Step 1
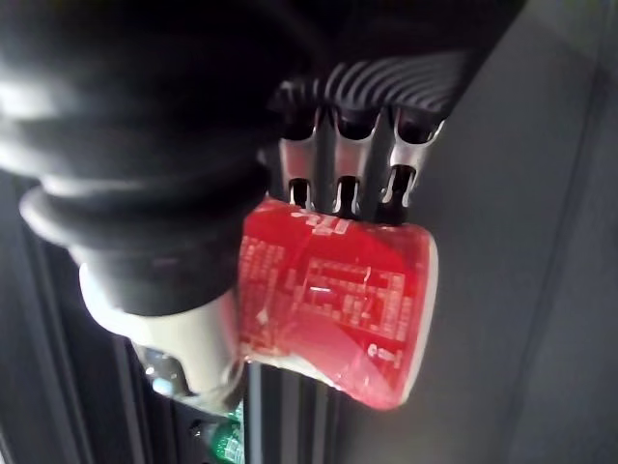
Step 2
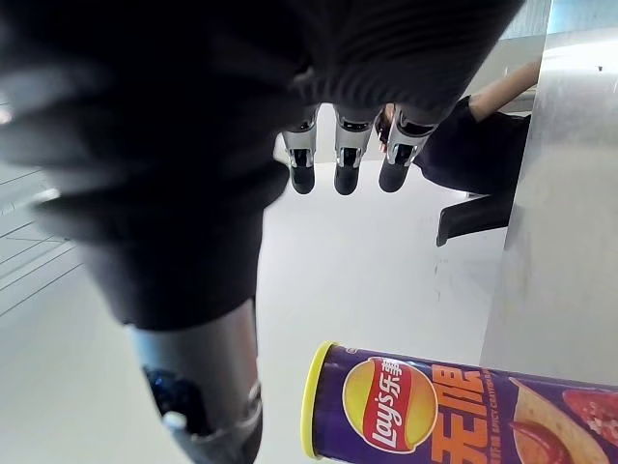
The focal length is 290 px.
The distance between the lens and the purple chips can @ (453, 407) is 5.6 inches.
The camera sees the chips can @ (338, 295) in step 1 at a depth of 3.6 inches.
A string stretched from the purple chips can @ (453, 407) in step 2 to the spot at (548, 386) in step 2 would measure 2.0 inches.
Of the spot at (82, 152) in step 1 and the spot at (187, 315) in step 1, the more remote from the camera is the spot at (187, 315) in step 1.
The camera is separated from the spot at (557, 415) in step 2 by 5.1 inches.
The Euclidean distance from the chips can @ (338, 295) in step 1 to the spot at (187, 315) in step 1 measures 1.8 inches.
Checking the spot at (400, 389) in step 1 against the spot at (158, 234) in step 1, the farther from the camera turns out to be the spot at (400, 389) in step 1.
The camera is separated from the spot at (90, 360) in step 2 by 39.7 inches.
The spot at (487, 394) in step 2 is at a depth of 5.6 inches.
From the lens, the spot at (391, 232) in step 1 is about 4.0 inches away.
